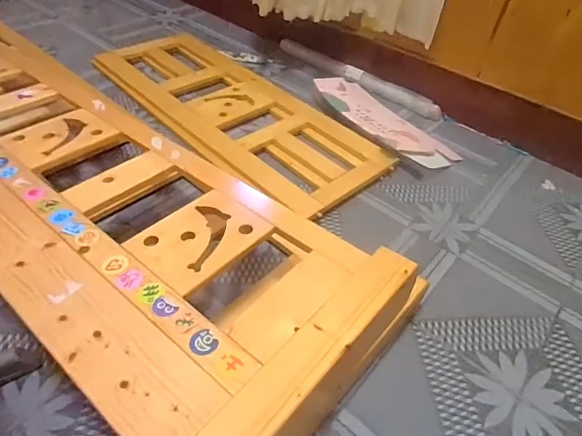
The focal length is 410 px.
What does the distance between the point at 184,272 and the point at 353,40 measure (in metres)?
1.136

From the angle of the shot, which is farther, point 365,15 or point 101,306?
point 365,15

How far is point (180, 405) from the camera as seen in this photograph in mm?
498

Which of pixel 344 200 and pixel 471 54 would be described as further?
pixel 471 54

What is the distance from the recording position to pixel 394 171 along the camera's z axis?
115.7 centimetres

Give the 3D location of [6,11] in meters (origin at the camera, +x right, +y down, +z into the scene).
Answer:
(-1.110, -0.810, 1.664)

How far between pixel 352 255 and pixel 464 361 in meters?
0.327

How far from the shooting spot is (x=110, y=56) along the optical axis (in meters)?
1.402

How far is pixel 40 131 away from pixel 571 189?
1.375 m

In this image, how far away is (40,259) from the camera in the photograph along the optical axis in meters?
0.667

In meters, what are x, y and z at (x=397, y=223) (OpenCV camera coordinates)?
(0.265, 0.015, 1.016)

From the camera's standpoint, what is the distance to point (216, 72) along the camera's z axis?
4.821 ft

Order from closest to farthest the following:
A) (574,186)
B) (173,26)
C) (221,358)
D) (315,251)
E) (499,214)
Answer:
(221,358) → (315,251) → (499,214) → (574,186) → (173,26)

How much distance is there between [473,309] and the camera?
0.886 metres

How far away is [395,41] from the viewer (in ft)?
4.342

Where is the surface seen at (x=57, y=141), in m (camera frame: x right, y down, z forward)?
(-0.510, -0.168, 0.923)

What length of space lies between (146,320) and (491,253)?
780 millimetres

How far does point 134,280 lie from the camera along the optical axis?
2.095ft

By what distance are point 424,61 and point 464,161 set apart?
1.137 ft

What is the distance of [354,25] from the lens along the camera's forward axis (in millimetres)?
1402

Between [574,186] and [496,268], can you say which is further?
[574,186]

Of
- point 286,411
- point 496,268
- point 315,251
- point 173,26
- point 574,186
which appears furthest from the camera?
point 173,26

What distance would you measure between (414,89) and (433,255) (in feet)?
2.200
